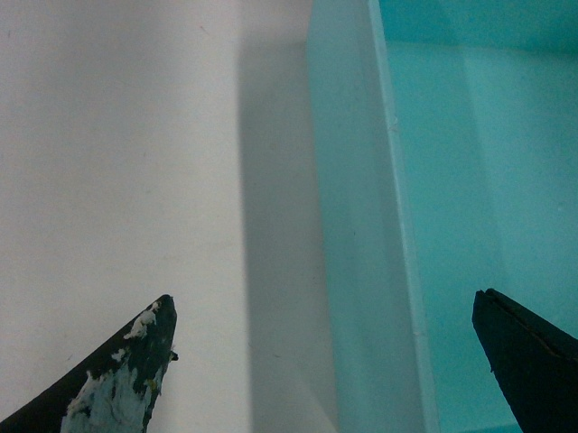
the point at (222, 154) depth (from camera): 0.185 m.
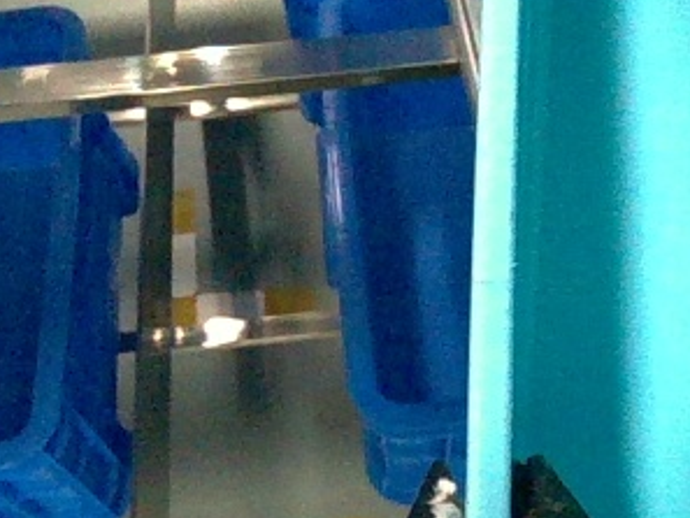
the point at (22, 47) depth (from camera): 0.634 m.
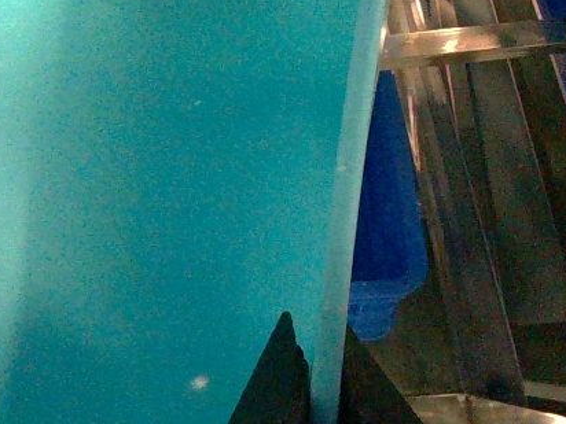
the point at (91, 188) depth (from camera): 0.193 m.
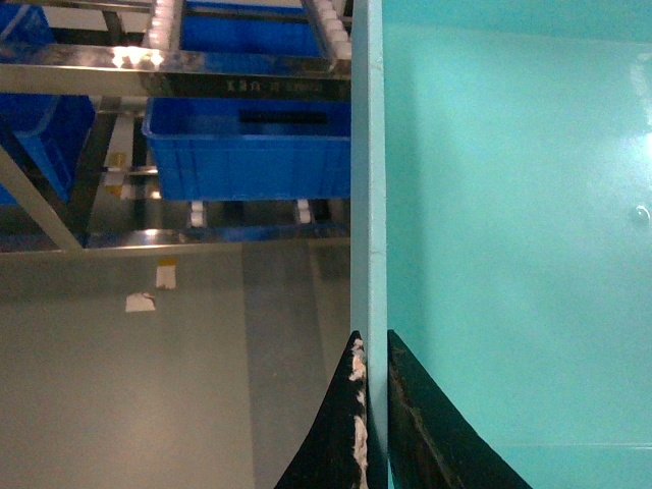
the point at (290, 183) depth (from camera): 0.858 m.
